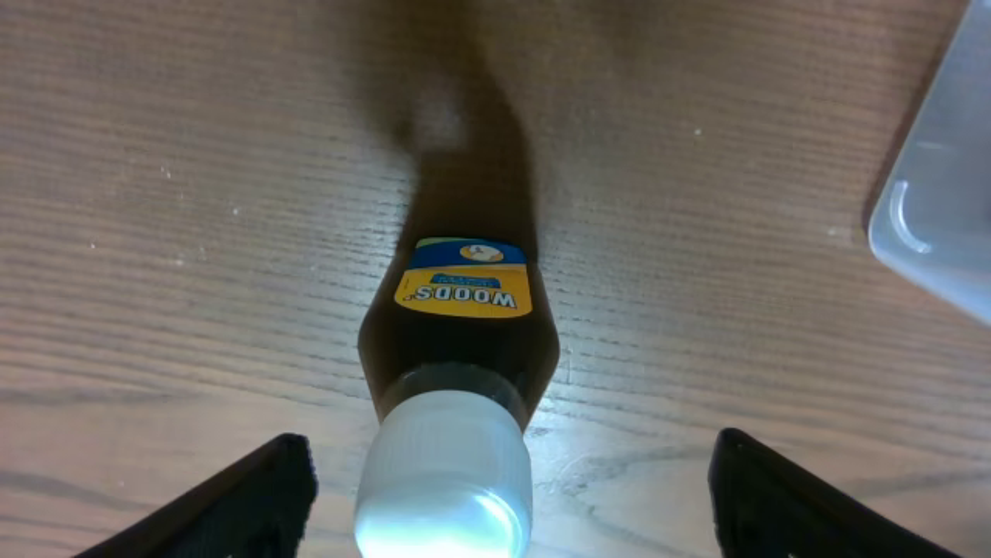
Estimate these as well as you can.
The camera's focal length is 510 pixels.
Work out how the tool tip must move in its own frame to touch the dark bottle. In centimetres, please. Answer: Left: 0.8 centimeters / up: 1.2 centimeters / forward: 2.5 centimeters.
